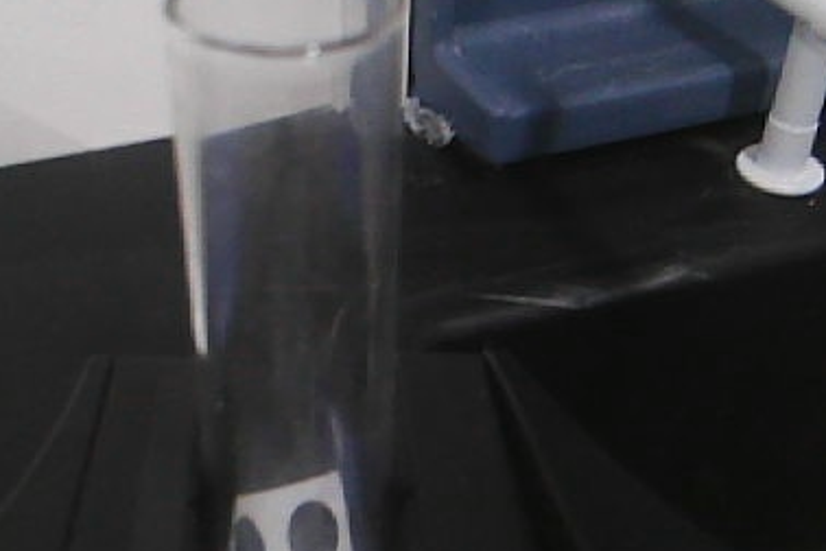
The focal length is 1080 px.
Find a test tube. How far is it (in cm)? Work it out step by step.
Location: (285, 53)
Opposite edges: (193, 326), (392, 326)
Apparent size = 392 - 193 = 199 px
Physical size ≈ 1.7 cm
Depth = focal length * physical size / apparent size = 1080 * 1.7 / 199 = 9.2 cm
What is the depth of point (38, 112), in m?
0.624
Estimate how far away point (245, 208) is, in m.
0.086
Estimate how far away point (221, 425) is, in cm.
9.5
